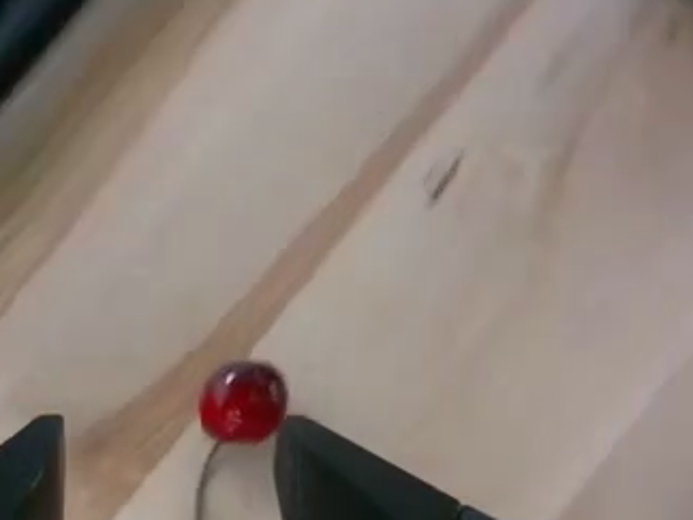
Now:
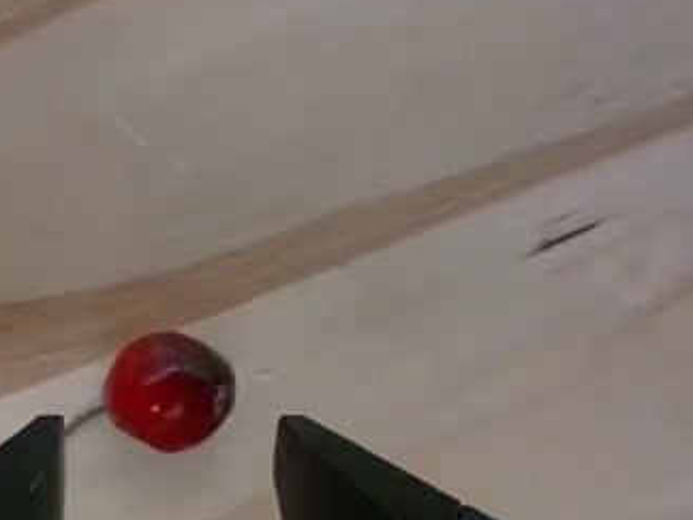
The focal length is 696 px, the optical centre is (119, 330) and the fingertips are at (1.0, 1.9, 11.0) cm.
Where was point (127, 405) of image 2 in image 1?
[214, 420]
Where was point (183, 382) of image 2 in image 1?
[241, 383]
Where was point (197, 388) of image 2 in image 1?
[255, 386]
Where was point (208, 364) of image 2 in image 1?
[257, 369]
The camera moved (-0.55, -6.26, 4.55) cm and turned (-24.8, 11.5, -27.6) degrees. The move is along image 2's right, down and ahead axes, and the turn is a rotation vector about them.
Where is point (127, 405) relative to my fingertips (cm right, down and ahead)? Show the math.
Same point in image 1: (214, 420)
Lens distortion: small
With the camera's turn undone = (214, 420) rotated by (24.8, -11.5, 27.6) degrees = (98, 124)
Parallax in y = 124 − 405 = -281 px
Pixels from centre = 124 − 330 = -206 px
Depth = (focal length × move down − pixels from centre × move ahead) ÷ parallax = (696 × (-6.26) − (-206) × 4.55) ÷ (-281) = (-4356.96 − (-937.3)) ÷ (-281) = -3419.66 ÷ (-281) = 12.2 cm
Right of the camera = (x − centre x) × depth ÷ focal length = (127 − 119) × 12.2 ÷ 696 = 0.1 cm
Down from the camera = (y − centre y) × depth ÷ focal length = (405 − 330) × 12.2 ÷ 696 = 1.3 cm
Offset = (right, down, depth) − fingertips = (0.1, 1.3, 12.2) − (1.0, 1.9, 11.0) = (-0.9, -0.6, 1.2) cm
Between the fingers? maybe
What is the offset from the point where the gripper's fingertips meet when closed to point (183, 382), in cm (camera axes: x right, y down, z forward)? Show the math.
Same point in image 1: (241, 383)
Lens distortion: small
With the camera's turn undone = (241, 383) rotated by (24.8, -11.5, 27.6) degrees = (140, 103)
Parallax in y = 103 − 382 = -279 px
Pixels from centre = 103 − 330 = -227 px
Depth = (focal length × move down − pixels from centre × move ahead) ÷ parallax = (696 × (-6.26) − (-227) × 4.55) ÷ (-279) = (-4356.96 − (-1032.85)) ÷ (-279) = -3324.11 ÷ (-279) = 11.9 cm
Right of the camera = (x − centre x) × depth ÷ focal length = (183 − 119) × 11.9 ÷ 696 = 1.1 cm
Down from the camera = (y − centre y) × depth ÷ focal length = (382 − 330) × 11.9 ÷ 696 = 0.9 cm
Offset = (right, down, depth) − fingertips = (1.1, 0.9, 11.9) − (1.0, 1.9, 11.0) = (0.1, -1.0, 0.9) cm
Between the fingers? maybe
